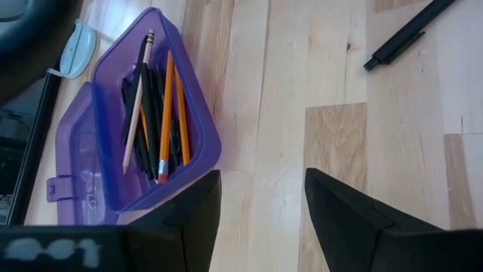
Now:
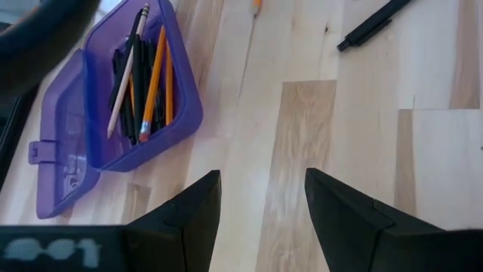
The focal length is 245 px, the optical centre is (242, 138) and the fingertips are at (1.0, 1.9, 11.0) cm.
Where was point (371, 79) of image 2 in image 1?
[407, 100]
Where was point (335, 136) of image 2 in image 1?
[371, 166]
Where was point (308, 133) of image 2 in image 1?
[339, 163]
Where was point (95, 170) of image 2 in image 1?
[114, 212]
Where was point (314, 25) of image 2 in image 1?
[334, 42]
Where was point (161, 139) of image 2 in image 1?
[181, 178]
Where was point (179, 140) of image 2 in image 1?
[199, 175]
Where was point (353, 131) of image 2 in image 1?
[392, 160]
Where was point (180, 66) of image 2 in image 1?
[193, 97]
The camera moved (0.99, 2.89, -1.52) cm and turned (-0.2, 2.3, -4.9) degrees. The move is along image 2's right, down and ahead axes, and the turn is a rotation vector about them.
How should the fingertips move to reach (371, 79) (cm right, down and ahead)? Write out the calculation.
Match in image 1: (407, 100)
Lens distortion: small
With the camera's turn undone = (407, 100) rotated by (0.2, -2.3, 4.9) degrees = (396, 114)
Disparity in y = 114 - 79 = 35 px
Pixels from centre = 114 - 138 = -24 px
Depth = (focal length * move down - pixels from centre * move ahead) / disparity = (245 * 2.89 - (-24) * (-1.52)) / 35 = (708.05 - 36.48) / 35 = 671.57 / 35 = 19.2 cm
Right of the camera = (x - centre x) * depth / focal length = (371 - 242) * 19.2 / 245 = 10.1 cm
Down from the camera = (y - centre y) * depth / focal length = (79 - 138) * 19.2 / 245 = -4.6 cm
Offset = (right, down, depth) - fingertips = (10.1, -4.6, 19.2) - (1.0, 1.9, 11.0) = (9.1, -6.5, 8.2) cm
Would closing now pinch that exact spot? no
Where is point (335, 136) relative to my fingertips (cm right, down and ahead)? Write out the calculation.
Match in image 1: (371, 166)
Lens distortion: small
With the camera's turn undone = (371, 166) rotated by (0.2, -2.3, 4.9) degrees = (356, 175)
Disparity in y = 175 - 136 = 39 px
Pixels from centre = 175 - 138 = 37 px
Depth = (focal length * move down - pixels from centre * move ahead) / disparity = (245 * 2.89 - 37 * (-1.52)) / 39 = (708.05 - (-56.24)) / 39 = 764.29 / 39 = 19.6 cm
Right of the camera = (x - centre x) * depth / focal length = (335 - 242) * 19.6 / 245 = 7.4 cm
Down from the camera = (y - centre y) * depth / focal length = (136 - 138) * 19.6 / 245 = -0.2 cm
Offset = (right, down, depth) - fingertips = (7.4, -0.2, 19.6) - (1.0, 1.9, 11.0) = (6.4, -2.1, 8.6) cm
Would closing now pinch that exact spot? no
